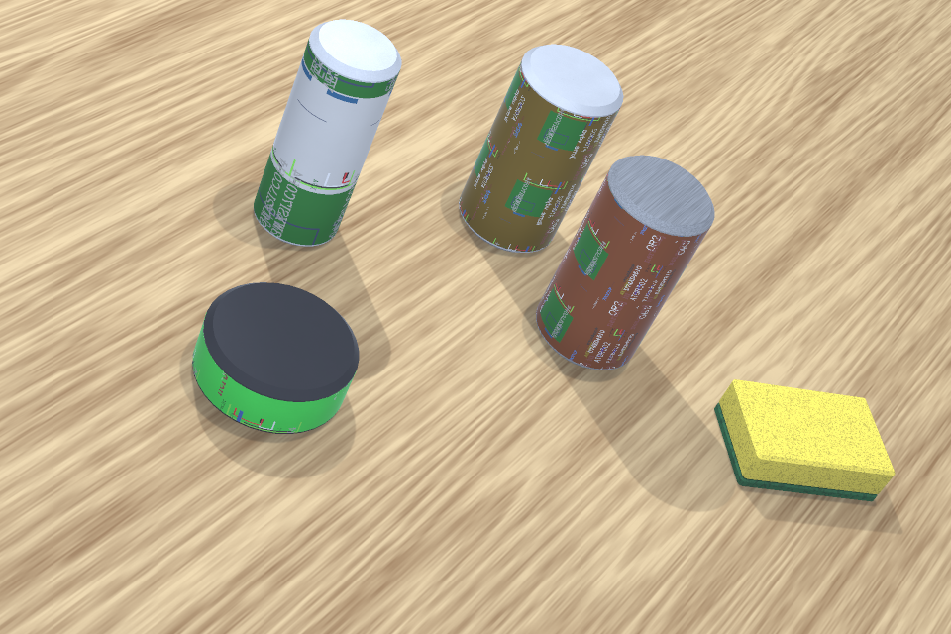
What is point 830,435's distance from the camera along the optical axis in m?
0.949

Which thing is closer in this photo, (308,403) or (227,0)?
(308,403)

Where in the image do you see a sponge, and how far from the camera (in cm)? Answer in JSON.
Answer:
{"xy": [802, 441], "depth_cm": 93.7}

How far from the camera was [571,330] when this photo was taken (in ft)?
3.087

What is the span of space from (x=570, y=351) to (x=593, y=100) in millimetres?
149

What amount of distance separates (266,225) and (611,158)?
0.293 meters

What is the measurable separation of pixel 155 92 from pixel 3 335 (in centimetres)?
23.8

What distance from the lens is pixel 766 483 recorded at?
93.5 centimetres

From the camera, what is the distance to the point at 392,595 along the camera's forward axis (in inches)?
31.15

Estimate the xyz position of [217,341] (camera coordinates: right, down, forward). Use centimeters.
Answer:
(-13.4, 1.3, 82.2)

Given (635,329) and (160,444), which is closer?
(160,444)

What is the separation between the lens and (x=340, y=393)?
838 millimetres

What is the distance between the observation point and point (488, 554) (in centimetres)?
83.2

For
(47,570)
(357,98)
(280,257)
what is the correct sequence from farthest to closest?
(280,257) → (357,98) → (47,570)

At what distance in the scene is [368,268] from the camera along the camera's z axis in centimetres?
95.4

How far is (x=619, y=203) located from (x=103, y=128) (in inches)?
12.55

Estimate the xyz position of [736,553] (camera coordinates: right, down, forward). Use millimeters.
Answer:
(147, 133, 895)

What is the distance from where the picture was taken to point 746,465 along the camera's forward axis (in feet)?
3.040
